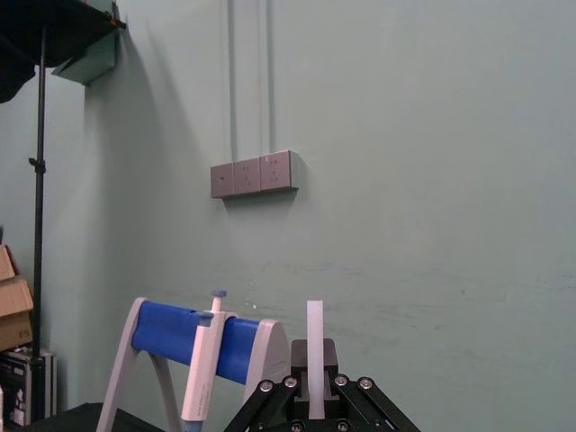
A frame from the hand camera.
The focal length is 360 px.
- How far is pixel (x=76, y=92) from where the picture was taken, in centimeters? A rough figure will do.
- approximately 149 centimeters
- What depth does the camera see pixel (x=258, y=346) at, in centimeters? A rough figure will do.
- approximately 39 centimeters
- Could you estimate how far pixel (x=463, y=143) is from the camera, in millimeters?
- approximately 641 millimeters
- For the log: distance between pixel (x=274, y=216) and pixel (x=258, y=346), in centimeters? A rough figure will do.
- approximately 51 centimeters
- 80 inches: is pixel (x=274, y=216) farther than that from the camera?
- no
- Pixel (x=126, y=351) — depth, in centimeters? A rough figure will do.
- approximately 53 centimeters
